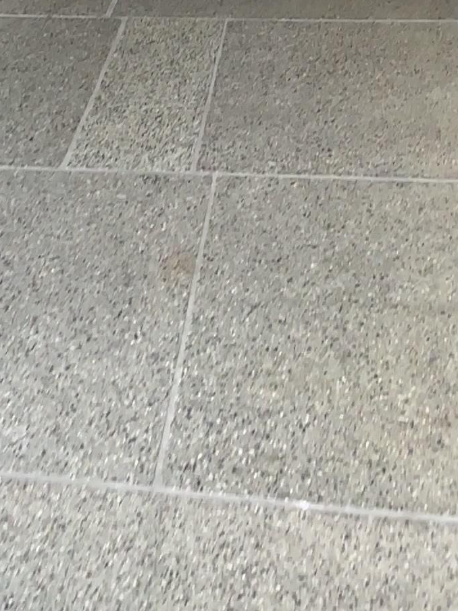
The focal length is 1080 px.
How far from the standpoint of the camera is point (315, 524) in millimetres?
1307

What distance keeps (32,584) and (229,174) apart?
0.88 meters

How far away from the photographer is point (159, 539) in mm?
1297

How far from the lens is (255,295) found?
5.40 ft

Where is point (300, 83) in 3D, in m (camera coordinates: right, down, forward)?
(0.15, -0.46, 2.19)

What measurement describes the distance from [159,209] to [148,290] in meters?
0.22

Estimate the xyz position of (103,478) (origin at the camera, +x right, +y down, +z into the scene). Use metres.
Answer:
(-0.16, 0.21, 1.37)

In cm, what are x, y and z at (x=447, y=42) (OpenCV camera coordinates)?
(48, -58, 233)

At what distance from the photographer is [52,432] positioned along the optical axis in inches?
56.4

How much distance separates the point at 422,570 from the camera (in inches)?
49.6

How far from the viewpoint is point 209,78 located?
7.26 ft

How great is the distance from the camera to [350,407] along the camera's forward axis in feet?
4.78

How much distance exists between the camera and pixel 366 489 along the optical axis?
1349mm

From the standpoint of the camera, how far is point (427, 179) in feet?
6.19
